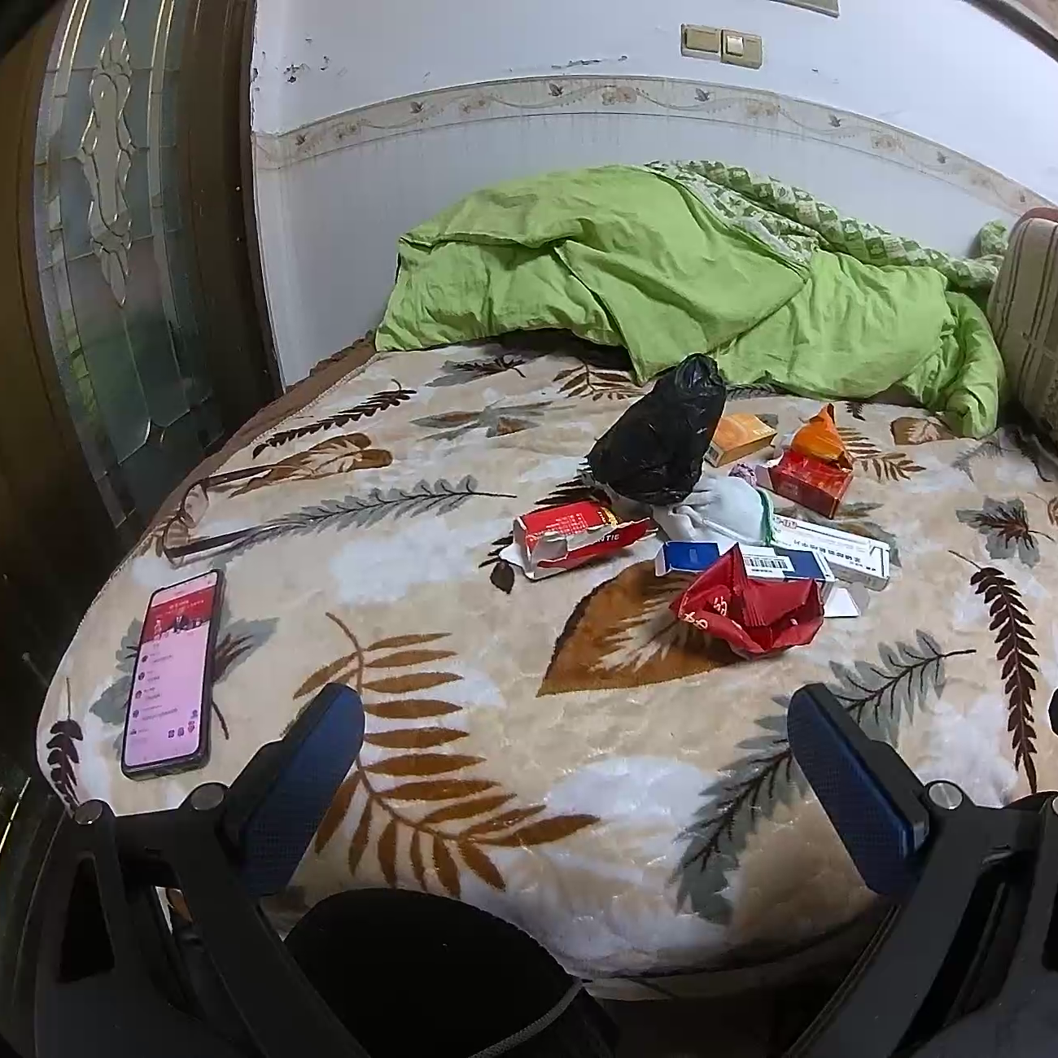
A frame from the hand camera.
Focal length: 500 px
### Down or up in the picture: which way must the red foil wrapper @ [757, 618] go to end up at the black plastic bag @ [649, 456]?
up

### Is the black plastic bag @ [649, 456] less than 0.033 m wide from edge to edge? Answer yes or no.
no

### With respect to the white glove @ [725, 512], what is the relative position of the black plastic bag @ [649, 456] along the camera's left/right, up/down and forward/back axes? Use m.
0.058 m left / 0.037 m up / 0.013 m back

